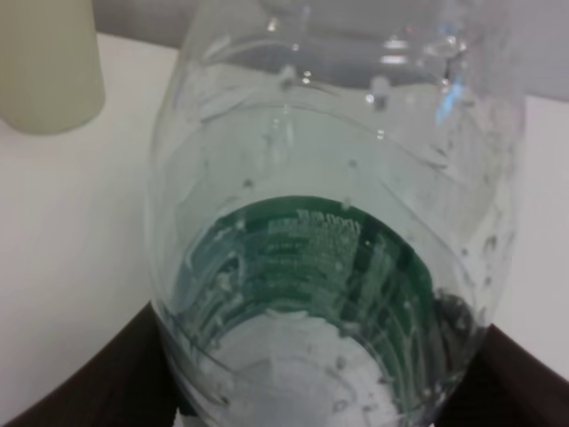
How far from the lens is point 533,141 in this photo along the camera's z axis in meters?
0.263

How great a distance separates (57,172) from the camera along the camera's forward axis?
227 mm

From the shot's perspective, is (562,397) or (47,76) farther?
(47,76)

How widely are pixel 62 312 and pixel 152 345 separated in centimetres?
9.7

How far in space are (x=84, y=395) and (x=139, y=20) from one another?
319 millimetres

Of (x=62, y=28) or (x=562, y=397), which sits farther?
(x=62, y=28)

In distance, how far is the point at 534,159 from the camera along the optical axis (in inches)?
9.96

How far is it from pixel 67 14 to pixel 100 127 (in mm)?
50

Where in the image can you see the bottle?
(329,223)

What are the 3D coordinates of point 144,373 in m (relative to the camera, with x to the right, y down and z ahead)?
(-0.024, 0.027, 0.094)

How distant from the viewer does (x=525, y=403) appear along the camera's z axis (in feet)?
0.261

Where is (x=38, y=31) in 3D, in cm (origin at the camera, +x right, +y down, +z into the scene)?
(-9.8, -7.4, 21.7)

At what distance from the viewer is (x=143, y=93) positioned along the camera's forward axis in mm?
273

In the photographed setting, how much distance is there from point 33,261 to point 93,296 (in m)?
0.029

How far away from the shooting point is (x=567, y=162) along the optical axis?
254 mm

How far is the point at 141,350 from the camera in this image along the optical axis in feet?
0.311

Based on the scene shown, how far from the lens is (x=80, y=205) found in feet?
0.702

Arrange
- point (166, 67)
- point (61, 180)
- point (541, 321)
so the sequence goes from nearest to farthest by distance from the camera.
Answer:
1. point (541, 321)
2. point (61, 180)
3. point (166, 67)
